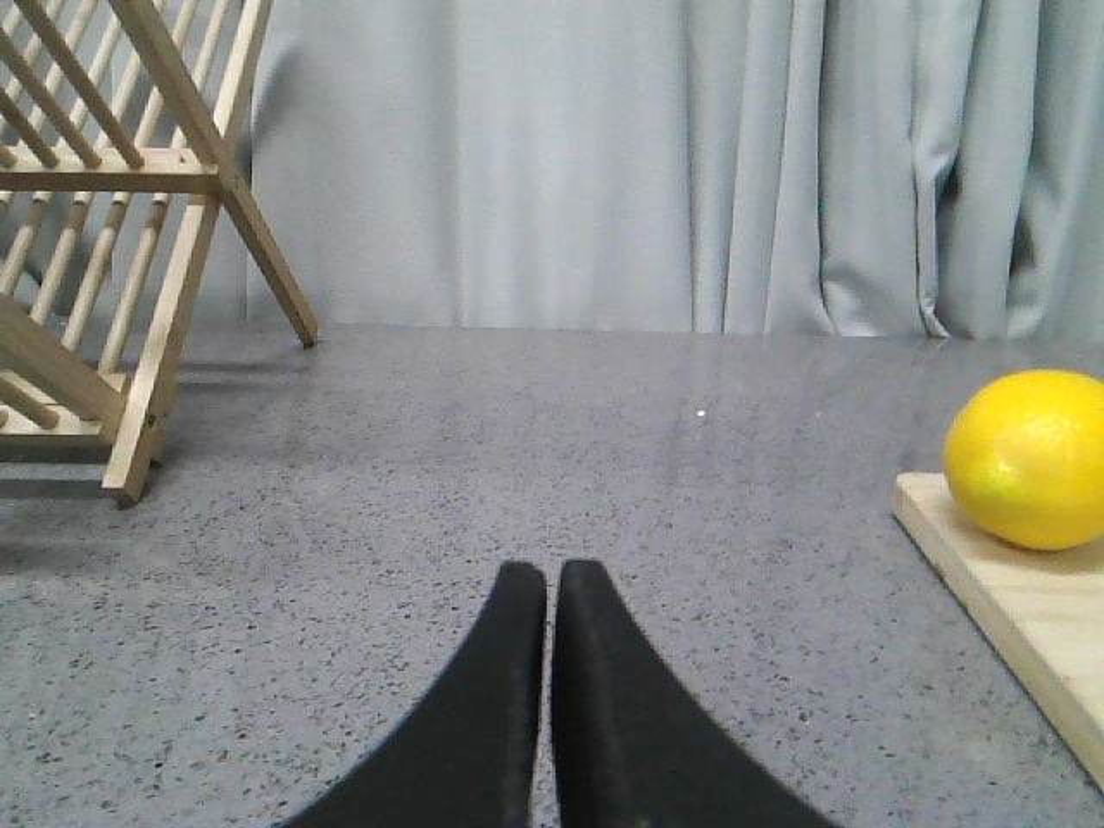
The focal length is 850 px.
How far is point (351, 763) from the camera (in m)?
0.24
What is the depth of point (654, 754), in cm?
7.1
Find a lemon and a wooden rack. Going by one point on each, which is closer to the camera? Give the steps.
Lemon: pixel (1025, 440), depth ≈ 31.2 cm
Wooden rack: pixel (109, 116), depth ≈ 42.3 cm
Depths: 31.2 < 42.3
Answer: lemon
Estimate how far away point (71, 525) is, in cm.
37.6
